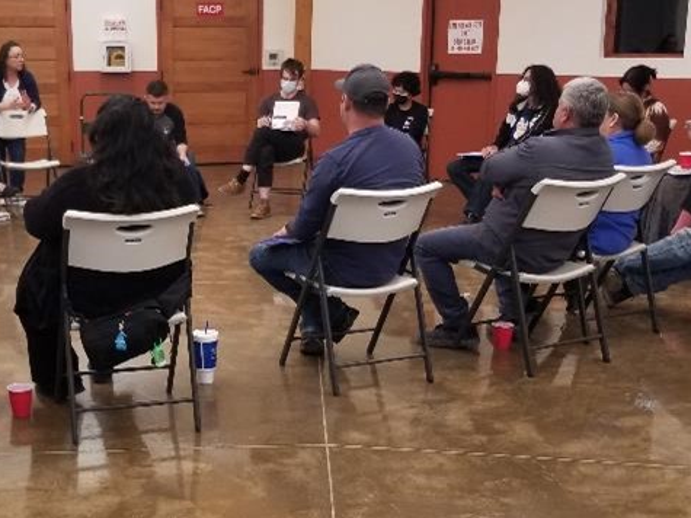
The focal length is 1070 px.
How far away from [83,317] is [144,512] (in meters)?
0.87

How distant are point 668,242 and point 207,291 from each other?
93.0 inches

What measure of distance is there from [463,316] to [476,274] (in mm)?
1728

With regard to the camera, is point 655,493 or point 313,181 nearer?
point 655,493

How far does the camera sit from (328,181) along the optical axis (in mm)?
4229

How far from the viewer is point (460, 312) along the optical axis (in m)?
4.80

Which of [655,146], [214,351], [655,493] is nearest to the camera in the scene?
[655,493]

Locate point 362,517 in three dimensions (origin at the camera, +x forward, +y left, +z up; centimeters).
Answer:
(313, -5, -75)

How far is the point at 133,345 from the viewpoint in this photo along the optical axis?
3626 millimetres

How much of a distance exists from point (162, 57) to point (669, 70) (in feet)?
17.2

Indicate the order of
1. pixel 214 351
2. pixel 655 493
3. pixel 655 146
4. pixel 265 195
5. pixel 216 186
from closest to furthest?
1. pixel 655 493
2. pixel 214 351
3. pixel 655 146
4. pixel 265 195
5. pixel 216 186

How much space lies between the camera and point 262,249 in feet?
14.7

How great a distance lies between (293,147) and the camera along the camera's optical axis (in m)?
8.68

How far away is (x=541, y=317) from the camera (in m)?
5.36

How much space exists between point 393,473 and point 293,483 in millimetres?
336

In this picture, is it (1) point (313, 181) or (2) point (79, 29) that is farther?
(2) point (79, 29)

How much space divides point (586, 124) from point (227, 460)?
2110 millimetres

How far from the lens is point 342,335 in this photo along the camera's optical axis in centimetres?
470

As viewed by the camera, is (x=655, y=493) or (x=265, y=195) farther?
(x=265, y=195)

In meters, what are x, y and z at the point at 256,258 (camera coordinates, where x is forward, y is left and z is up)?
(4.50, 0.37, 0.00)

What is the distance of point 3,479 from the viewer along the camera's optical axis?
328 cm

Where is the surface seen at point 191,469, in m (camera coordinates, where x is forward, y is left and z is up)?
(3.42, 0.50, -0.68)

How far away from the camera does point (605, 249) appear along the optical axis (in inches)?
197
